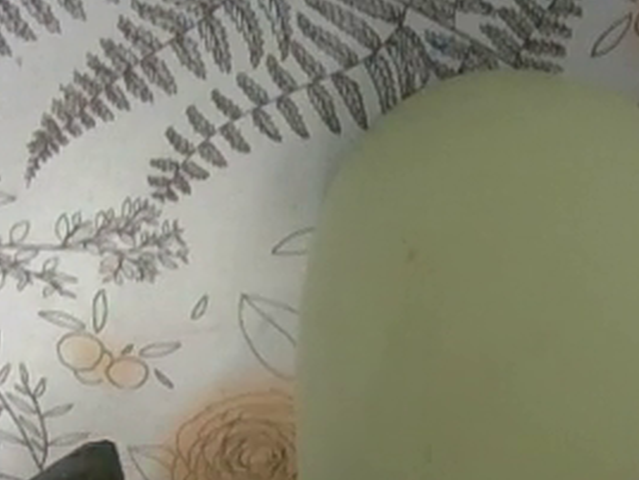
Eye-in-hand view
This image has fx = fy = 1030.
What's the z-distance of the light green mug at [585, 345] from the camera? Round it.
Roughly 11 centimetres from the viewpoint.
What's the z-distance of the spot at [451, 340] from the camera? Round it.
Roughly 12 centimetres from the viewpoint.
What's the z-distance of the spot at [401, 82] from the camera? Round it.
Roughly 18 centimetres from the viewpoint.
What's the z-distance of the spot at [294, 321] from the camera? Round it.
Roughly 20 centimetres from the viewpoint.
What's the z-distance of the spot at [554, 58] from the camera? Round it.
Roughly 18 centimetres from the viewpoint.
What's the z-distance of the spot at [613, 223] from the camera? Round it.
Roughly 12 centimetres from the viewpoint.
